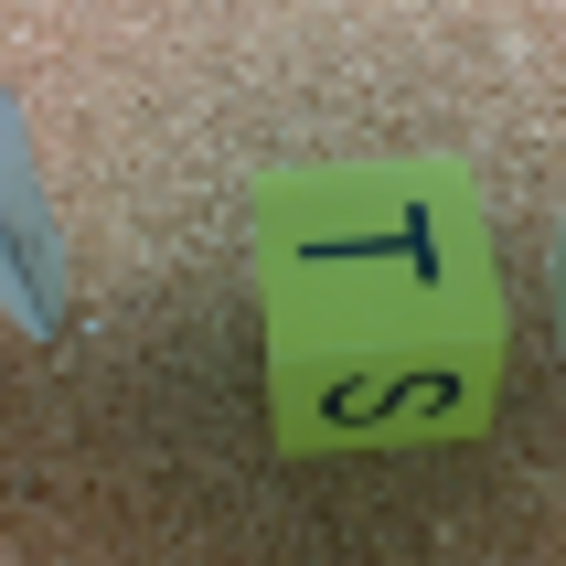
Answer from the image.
Can you tell how far the spot near <208, 528> is from the camera in mm?
179 mm
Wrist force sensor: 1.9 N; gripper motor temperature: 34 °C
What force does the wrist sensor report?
1.9 N
Camera-to-pixel <165, 293> range in mm?
204 mm
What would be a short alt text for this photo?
Green letter block on a speckled brown surface
What distance separates pixel <176, 154> from the spot near <208, 528> in mm?
78 mm
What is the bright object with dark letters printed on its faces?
It is a green cube-shaped letter block.
Say the depth of pixel <283, 122>. Measure in mm.
226 mm
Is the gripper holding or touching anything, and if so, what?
No, the gripper doesn't appear to be holding or touching anything.
